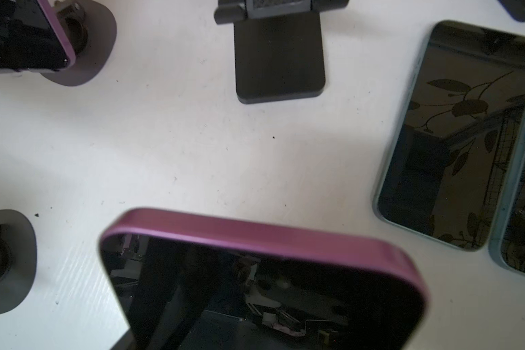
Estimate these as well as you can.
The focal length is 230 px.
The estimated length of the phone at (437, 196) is 14.9 cm.
